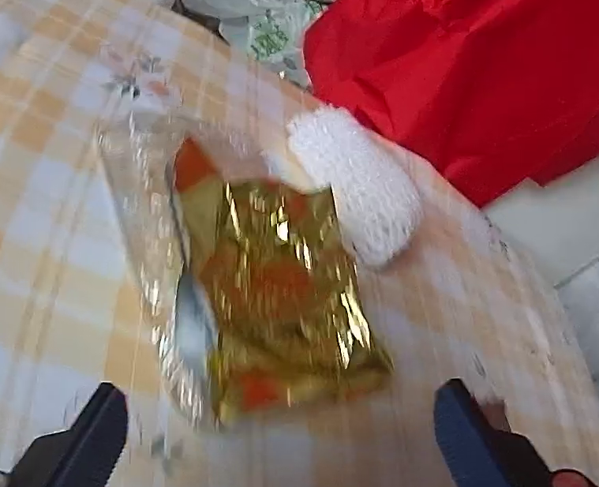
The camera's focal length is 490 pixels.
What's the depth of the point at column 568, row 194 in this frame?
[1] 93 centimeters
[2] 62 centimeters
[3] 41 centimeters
[2] 62 centimeters
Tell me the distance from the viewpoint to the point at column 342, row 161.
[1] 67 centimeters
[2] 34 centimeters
[2] 34 centimeters
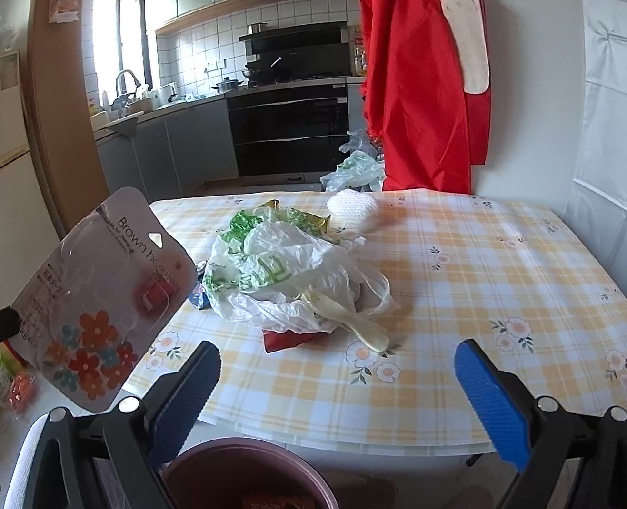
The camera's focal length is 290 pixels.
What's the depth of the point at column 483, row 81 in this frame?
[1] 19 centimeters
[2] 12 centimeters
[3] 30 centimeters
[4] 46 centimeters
[4] 46 centimeters
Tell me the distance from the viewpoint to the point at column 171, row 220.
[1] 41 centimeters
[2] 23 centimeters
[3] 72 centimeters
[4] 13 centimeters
[3] 72 centimeters
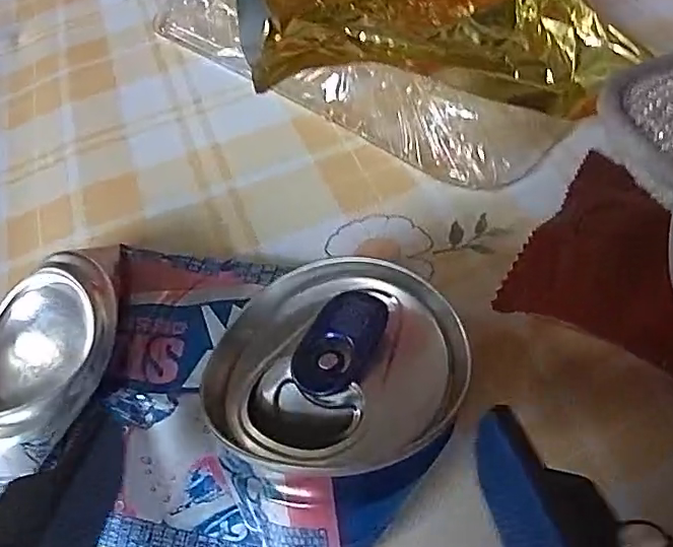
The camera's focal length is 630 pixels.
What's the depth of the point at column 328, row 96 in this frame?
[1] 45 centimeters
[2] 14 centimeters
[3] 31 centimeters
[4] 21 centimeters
[4] 21 centimeters
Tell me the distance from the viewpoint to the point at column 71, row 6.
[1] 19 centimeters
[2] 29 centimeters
[2] 29 centimeters
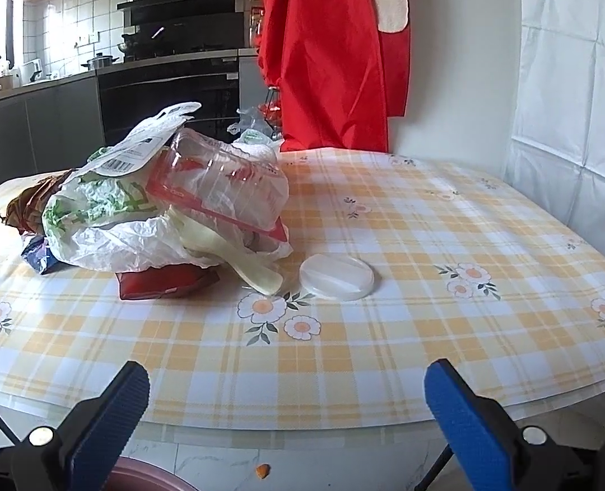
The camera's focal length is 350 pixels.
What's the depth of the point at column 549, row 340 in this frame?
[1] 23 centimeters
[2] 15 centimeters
[1] 23 centimeters
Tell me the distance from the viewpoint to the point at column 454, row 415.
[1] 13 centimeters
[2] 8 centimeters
[2] 8 centimeters
